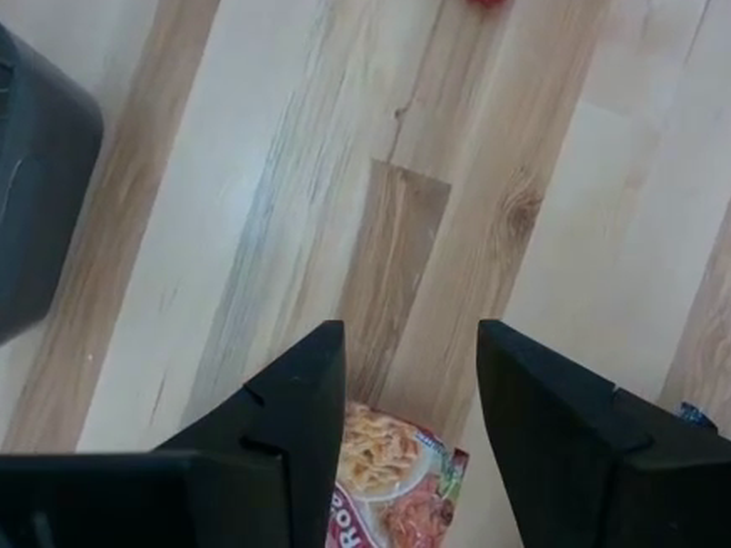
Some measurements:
How far are the gripper fingertips from the red packet near 388,485? around 13.7 cm
